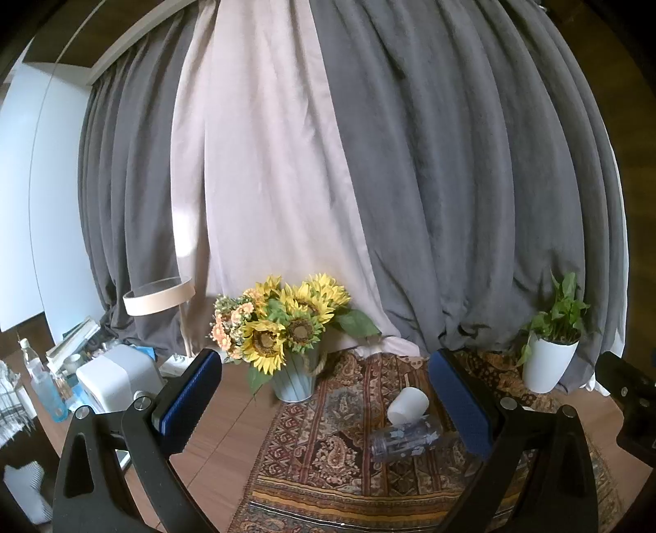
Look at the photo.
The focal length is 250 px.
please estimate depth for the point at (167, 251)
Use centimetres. 66.3 cm.
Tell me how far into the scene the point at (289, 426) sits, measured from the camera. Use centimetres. 44.4 cm.
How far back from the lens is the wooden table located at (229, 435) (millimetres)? 412 mm.
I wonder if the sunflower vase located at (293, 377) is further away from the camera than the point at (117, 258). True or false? False.
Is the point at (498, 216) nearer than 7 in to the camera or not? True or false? False.
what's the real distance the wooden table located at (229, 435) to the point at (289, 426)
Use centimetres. 12.7 cm.
